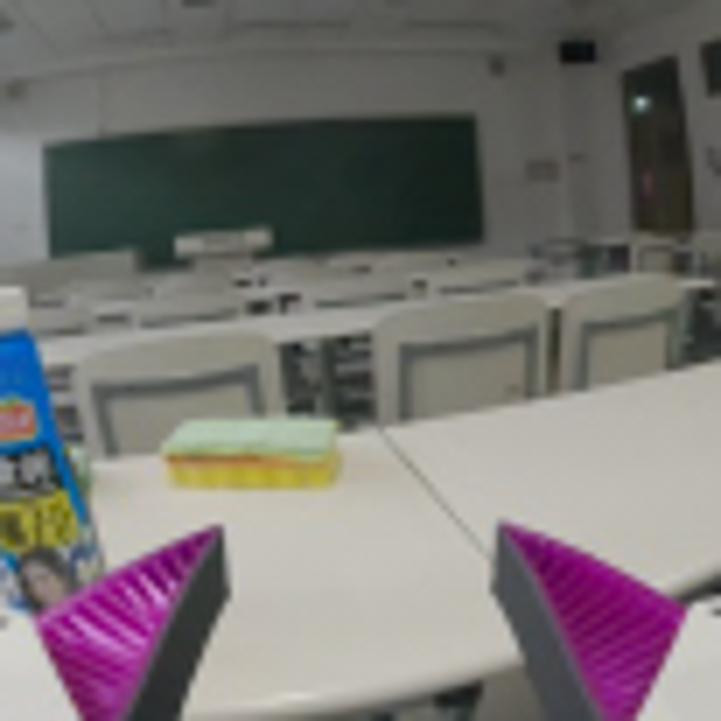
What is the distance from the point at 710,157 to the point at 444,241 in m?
2.775

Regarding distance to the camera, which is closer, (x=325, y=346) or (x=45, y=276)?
(x=325, y=346)

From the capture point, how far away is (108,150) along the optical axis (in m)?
5.189

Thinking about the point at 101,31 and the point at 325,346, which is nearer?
the point at 325,346

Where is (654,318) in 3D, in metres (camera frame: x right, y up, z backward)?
(0.810, 0.103, -1.552)

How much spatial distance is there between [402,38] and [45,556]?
646.7cm

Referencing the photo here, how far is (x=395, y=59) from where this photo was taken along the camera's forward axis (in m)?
5.830

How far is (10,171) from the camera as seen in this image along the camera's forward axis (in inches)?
205.26

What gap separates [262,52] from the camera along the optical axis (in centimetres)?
557.0

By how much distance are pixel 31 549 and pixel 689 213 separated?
622.3 cm

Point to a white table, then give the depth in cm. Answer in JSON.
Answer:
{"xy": [346, 577], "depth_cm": 38.6}

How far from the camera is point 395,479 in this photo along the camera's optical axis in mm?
539

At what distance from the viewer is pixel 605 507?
1.423 feet

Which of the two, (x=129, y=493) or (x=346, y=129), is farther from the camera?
(x=346, y=129)

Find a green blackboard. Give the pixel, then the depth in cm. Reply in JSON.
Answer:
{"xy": [262, 185], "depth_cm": 550.3}

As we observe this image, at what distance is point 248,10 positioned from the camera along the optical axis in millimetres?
4620

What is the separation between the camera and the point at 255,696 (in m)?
0.273

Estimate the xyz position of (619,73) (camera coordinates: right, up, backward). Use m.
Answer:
(2.878, 3.102, -5.785)

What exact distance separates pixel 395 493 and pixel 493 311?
0.955 meters
